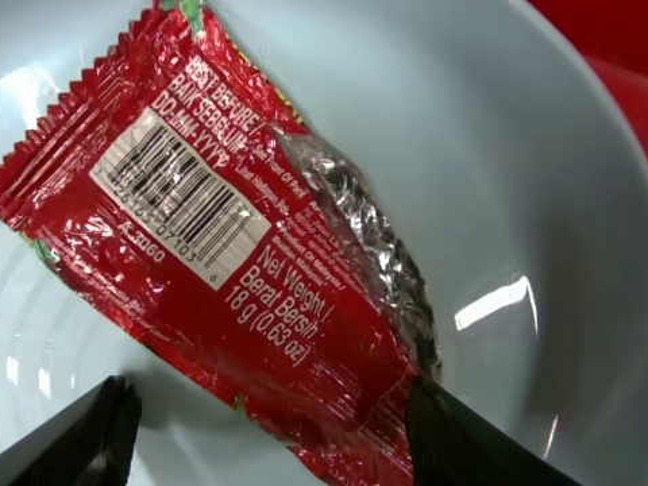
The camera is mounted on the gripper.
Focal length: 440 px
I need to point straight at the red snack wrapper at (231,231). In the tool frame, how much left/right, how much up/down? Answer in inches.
0.3 inches left, 1.4 inches up
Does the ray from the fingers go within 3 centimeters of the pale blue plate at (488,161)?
no
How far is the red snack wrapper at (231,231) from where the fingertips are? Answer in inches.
~1.5 inches
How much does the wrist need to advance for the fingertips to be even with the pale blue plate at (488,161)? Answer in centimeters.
~1.5 centimeters
